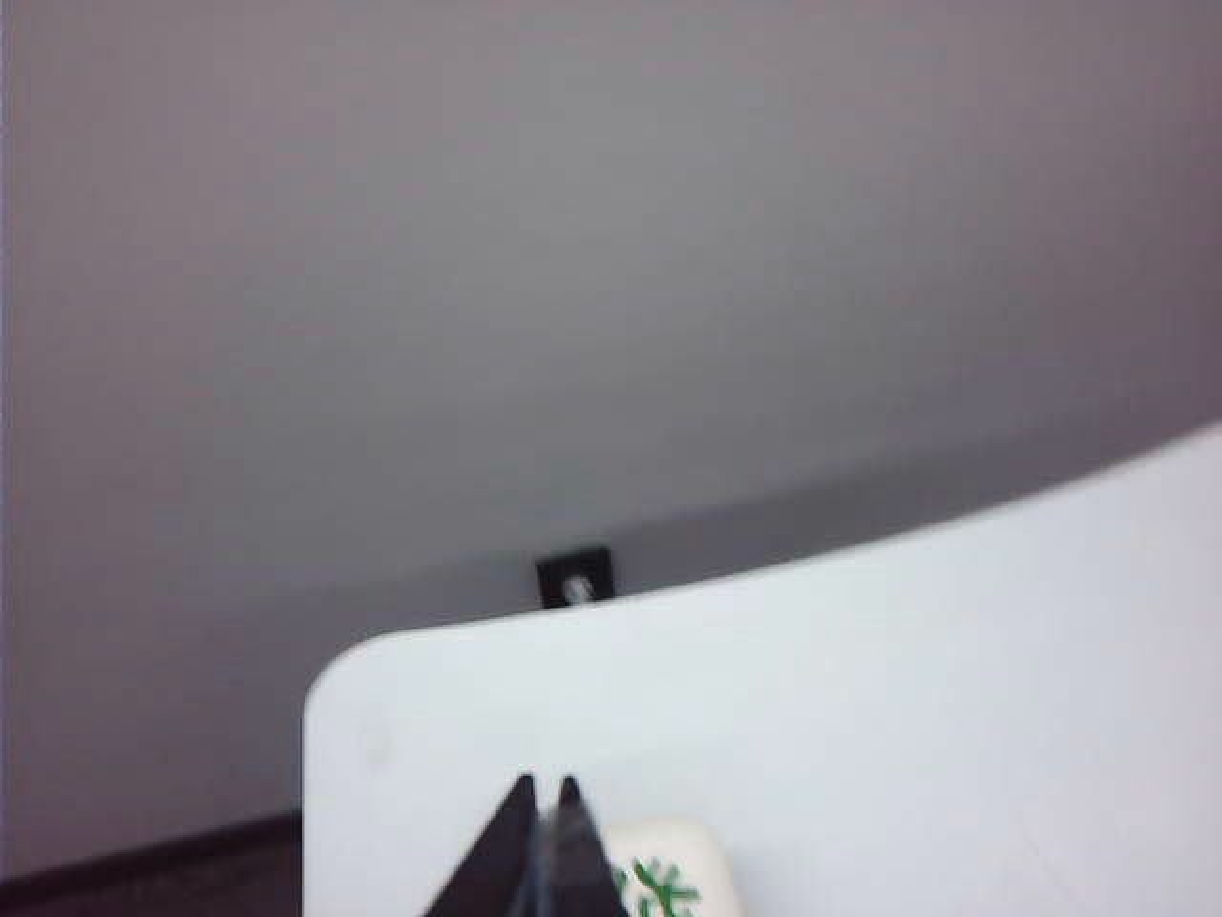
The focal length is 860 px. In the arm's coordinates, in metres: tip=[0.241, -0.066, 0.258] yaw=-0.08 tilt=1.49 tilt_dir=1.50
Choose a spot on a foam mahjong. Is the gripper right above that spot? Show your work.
Foam mahjong: pixel (659, 885)
Going straight down, the gripper lands: below the image
Gap right in the image ≈ -0.006 m
Gap up in the image ≈ 0.142 m
Image right, in the arm's axes = (cos(yaw), sin(yaw)) = (cos(-0.08), sin(-0.08)) = (0.997, -0.080)
Image up, in the arm's axes = (-sin(yaw), cos(yaw)) = (0.080, 0.997)
Move = gap right × image right + gap up × image up = -0.006 × (0.997, -0.080) + 0.142 × (0.080, 0.997) = (0.005, 0.142) m
Target = tip + move = (0.241, -0.066) + (0.005, 0.142) = (0.246, 0.076) m
Length of the move = √(0.005² + 0.142²) = 0.142 m
Lined up (within 0.02 m)? 0.142 ≥ 0.02, so no
